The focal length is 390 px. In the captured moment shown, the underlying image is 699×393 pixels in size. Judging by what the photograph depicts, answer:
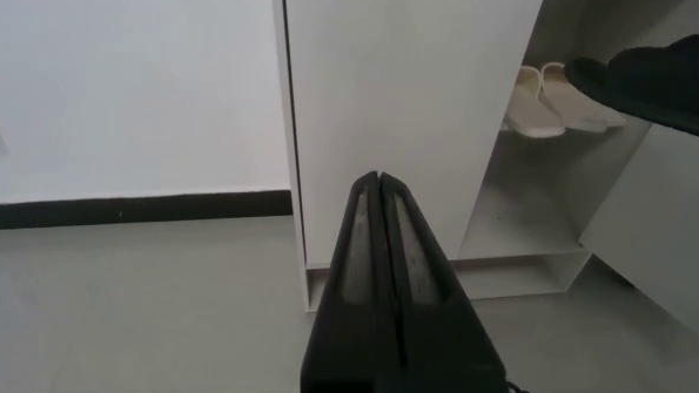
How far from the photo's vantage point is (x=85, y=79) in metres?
0.61

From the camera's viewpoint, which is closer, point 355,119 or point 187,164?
point 355,119

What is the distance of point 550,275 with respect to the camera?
736mm

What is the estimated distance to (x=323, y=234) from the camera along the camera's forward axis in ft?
1.69

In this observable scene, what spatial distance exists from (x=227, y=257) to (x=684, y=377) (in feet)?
2.67

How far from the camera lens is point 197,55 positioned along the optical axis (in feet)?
1.99

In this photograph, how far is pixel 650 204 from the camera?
1.698ft

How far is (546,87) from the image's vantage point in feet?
1.87

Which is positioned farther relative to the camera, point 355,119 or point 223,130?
point 223,130

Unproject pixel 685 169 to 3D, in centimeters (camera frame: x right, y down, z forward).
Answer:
(40.9, -3.3, 46.9)

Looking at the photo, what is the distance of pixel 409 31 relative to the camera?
1.159ft

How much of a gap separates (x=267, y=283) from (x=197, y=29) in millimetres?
439

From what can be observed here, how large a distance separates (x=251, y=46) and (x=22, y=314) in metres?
0.61

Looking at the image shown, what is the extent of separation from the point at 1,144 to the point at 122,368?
44.5cm

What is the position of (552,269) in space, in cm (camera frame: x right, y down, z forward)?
(38.8, 13.9, 73.5)

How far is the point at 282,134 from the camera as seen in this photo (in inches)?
28.13

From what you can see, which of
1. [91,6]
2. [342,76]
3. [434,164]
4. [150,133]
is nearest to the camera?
[342,76]

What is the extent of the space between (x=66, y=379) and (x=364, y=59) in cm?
65.2

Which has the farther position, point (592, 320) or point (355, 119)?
point (592, 320)

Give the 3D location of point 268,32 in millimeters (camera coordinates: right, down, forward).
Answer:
(-124, -252, 595)

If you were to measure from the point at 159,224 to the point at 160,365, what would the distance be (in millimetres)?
306

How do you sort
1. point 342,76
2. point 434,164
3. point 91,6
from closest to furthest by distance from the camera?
point 342,76
point 434,164
point 91,6

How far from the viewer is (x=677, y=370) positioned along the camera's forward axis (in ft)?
2.08
